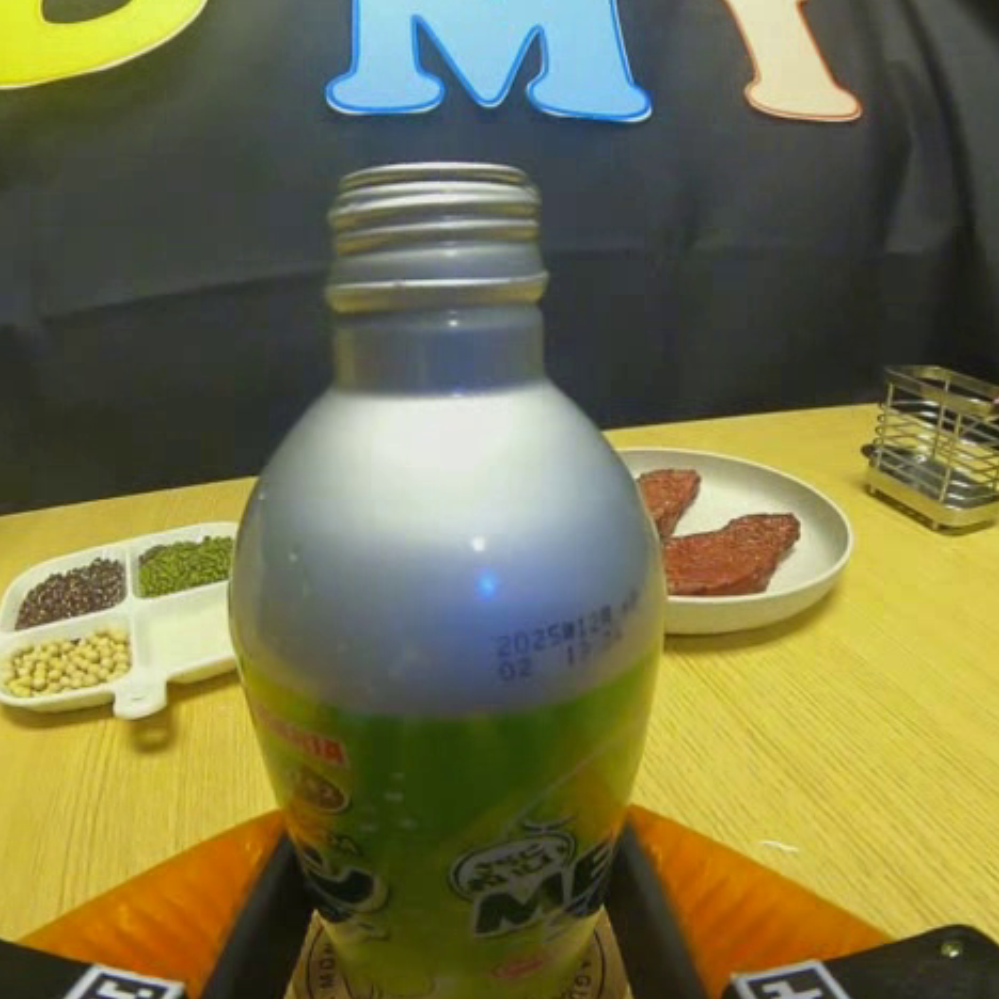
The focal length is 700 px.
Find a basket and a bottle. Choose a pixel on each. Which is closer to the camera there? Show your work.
Basket: pixel (946, 434), depth ≈ 40.1 cm
Bottle: pixel (445, 562), depth ≈ 7.8 cm
Compare the depths: 7.8 < 40.1
Closer: bottle
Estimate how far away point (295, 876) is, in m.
0.121
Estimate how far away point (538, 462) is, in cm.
8.5
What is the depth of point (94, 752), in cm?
25.1
